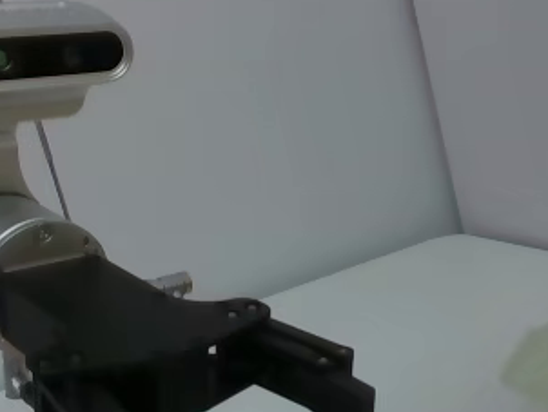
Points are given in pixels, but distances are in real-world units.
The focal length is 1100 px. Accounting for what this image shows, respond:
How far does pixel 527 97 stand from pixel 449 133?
134 mm

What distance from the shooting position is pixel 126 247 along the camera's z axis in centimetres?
90.9

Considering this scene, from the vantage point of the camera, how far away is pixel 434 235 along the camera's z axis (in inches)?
39.82

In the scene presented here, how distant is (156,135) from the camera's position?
2.971 ft

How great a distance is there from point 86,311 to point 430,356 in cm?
40.6

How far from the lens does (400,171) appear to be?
39.00 inches

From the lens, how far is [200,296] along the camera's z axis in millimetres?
937

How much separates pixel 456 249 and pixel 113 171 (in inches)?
11.91

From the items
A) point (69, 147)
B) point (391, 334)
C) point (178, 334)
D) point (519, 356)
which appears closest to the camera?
point (178, 334)

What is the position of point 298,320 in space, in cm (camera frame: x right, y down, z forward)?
(1.9, 9.0, 86.1)

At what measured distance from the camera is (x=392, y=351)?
738 mm

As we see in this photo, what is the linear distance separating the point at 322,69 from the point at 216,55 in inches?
3.76

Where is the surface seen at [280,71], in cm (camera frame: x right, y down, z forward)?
(0.5, -11.3, 93.7)

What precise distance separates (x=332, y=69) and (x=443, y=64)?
9.4 cm

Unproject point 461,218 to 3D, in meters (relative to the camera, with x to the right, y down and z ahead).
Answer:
(0.171, 0.012, 1.004)

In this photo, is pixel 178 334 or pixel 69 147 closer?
pixel 178 334

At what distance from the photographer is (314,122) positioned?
95.4 centimetres

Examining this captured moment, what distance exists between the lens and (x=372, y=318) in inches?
32.26

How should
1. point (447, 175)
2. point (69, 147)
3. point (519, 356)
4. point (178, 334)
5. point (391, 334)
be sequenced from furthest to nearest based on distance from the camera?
point (447, 175) → point (69, 147) → point (391, 334) → point (519, 356) → point (178, 334)

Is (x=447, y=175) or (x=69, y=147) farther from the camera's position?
(x=447, y=175)

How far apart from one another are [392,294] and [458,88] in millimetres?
194

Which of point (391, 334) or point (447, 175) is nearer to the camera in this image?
point (391, 334)

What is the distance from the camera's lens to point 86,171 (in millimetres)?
890
